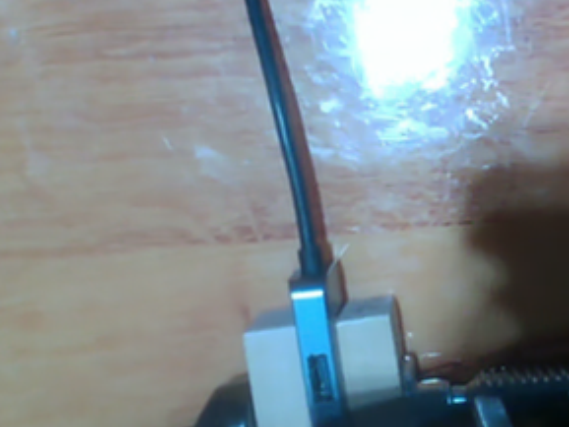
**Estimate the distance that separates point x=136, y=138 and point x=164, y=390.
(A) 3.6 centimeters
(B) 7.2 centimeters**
B

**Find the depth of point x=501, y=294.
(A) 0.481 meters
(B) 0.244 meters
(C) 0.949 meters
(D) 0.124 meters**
B

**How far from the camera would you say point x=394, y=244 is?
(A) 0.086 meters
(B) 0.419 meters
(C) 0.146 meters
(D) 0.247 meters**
D

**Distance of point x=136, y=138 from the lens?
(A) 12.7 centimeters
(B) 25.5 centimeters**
B

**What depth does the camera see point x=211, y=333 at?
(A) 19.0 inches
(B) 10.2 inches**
B

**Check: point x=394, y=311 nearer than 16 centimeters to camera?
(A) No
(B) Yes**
A

